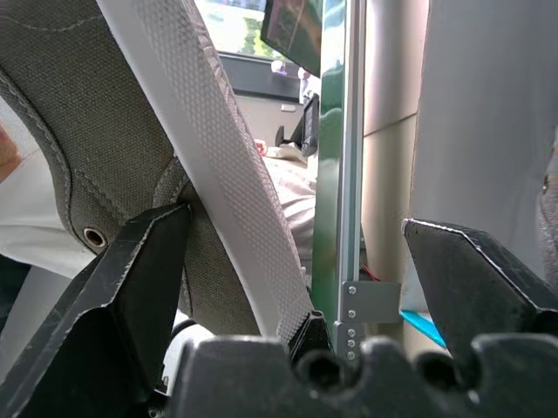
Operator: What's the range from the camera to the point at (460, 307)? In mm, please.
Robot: I'd say 79 mm.
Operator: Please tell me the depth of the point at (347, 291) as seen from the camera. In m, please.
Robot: It's about 0.379 m away.
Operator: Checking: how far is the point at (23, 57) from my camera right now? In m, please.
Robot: 0.088 m from the camera.
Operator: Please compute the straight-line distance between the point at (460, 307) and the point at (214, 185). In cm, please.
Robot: approx 6.8 cm
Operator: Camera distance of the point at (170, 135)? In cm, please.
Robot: About 8.6 cm from the camera.
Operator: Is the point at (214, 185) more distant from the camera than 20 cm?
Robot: no
